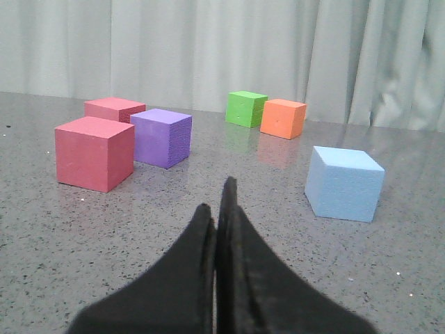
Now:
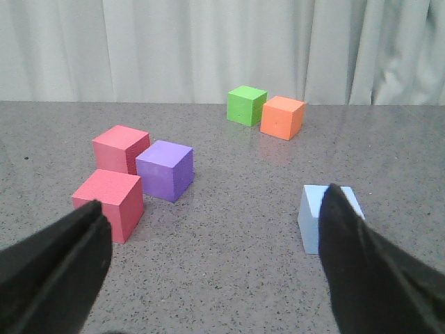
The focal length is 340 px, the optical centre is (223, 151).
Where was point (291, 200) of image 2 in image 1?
[296, 177]
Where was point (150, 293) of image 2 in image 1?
[134, 232]
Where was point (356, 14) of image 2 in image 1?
[356, 33]
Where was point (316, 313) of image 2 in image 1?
[334, 263]
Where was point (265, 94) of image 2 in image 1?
[266, 97]
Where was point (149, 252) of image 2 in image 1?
[135, 201]
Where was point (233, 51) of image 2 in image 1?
[236, 59]
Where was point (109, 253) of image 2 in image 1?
on the gripper
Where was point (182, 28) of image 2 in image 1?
[187, 31]
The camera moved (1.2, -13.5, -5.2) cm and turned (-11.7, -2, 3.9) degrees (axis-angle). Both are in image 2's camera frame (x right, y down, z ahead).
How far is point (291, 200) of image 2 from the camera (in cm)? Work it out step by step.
In image 1: (296, 177)
Lens distortion: small
Without the rotation = (296, 177) rotated by (11.7, 2, -3.9) degrees = (308, 102)
Disparity in y = 102 - 200 = -98 px
Pixels from centre = 102 - 151 = -49 px
Depth = (focal length * move down - pixels from centre * move ahead) / disparity = (340 * (-13.5) - (-49) * (-5.2)) / (-98) = (-4590 - 254.8) / (-98) = -4844.8 / (-98) = 49.4 cm
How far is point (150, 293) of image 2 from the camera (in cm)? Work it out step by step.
In image 1: (134, 232)
Lens distortion: small
Without the rotation = (134, 232) rotated by (11.7, 2, -3.9) degrees = (152, 166)
Disparity in y = 166 - 293 = -127 px
Pixels from centre = 166 - 151 = 15 px
Depth = (focal length * move down - pixels from centre * move ahead) / disparity = (340 * (-13.5) - 15 * (-5.2)) / (-127) = (-4590 - (-78)) / (-127) = -4512 / (-127) = 35.5 cm
